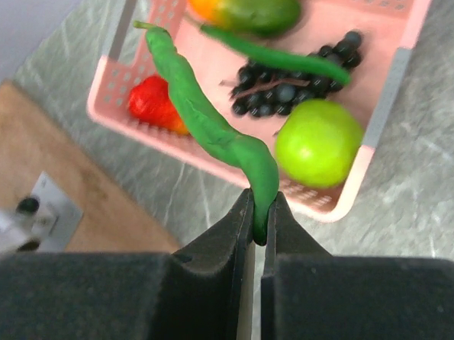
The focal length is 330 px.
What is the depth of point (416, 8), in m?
0.242
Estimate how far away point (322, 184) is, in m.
0.284
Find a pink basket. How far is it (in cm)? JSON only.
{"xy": [377, 4], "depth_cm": 31.5}
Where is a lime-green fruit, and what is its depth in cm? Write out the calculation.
Position in the image: (319, 139)
Endpoints: (300, 183), (334, 103)
Size in pixels = sqrt((334 - 300)^2 + (183 - 103)^2) = 87 px
Physical size: about 7.5 cm
Depth = focal length * physical size / size in pixels = 330 * 7.5 / 87 = 28.4 cm
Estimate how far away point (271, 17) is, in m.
0.329
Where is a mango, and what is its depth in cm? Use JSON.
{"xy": [247, 6], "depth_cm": 32.8}
